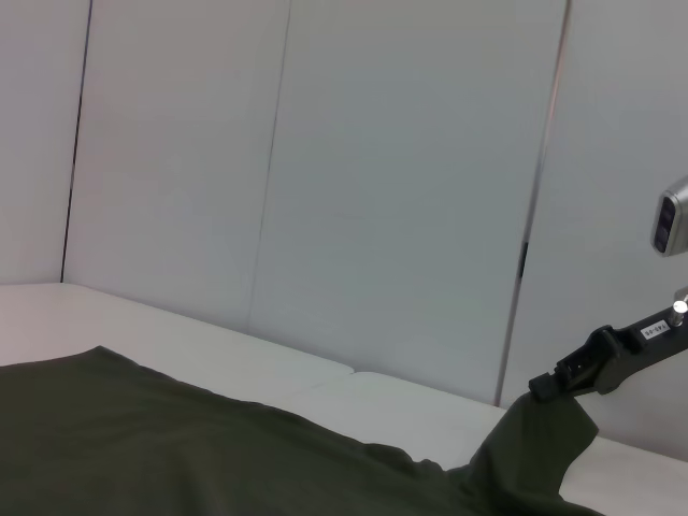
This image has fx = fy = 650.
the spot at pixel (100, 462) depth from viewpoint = 49 cm
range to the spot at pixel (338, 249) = 93 cm
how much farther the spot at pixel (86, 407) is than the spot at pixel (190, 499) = 14 cm
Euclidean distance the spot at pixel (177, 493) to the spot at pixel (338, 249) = 52 cm
